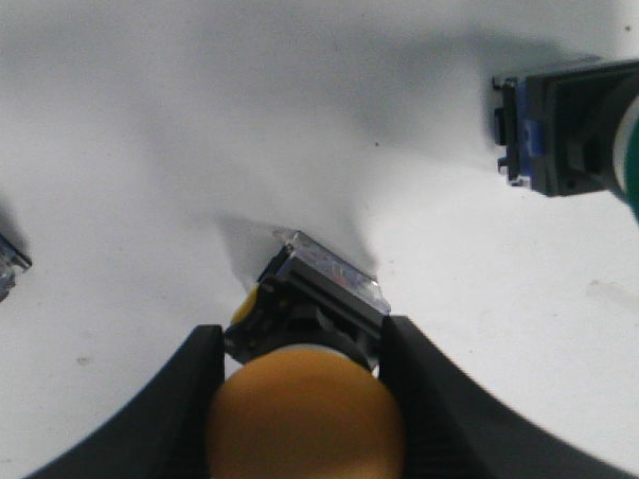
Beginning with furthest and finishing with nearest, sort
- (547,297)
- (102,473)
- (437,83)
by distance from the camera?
(547,297) → (437,83) → (102,473)

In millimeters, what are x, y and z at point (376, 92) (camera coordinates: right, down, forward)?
(17, -44, 156)

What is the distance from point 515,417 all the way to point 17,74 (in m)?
0.16

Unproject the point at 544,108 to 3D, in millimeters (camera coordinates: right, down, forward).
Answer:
(51, -30, 118)

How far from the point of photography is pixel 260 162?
0.16 meters

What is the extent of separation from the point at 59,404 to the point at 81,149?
0.09 meters

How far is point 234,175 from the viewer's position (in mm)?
163

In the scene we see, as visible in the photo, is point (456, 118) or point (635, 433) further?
point (635, 433)

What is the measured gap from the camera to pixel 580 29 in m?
0.15

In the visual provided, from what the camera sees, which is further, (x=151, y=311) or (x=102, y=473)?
(x=151, y=311)

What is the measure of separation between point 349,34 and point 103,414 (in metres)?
0.15

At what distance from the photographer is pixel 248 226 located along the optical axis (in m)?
0.17

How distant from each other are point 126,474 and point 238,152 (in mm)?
110

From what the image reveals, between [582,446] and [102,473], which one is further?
[582,446]

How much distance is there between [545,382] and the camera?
0.609 ft

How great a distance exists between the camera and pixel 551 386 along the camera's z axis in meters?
0.19

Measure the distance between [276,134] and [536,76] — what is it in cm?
7.5

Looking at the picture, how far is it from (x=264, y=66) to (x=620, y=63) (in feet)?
0.30

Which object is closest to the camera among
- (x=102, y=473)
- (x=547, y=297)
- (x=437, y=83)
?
(x=102, y=473)

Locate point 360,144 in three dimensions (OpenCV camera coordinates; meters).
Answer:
(0.013, -0.029, 0.160)

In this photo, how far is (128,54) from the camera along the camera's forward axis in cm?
15.3

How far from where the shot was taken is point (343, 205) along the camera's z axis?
16.7 cm

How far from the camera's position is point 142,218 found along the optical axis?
0.16 m
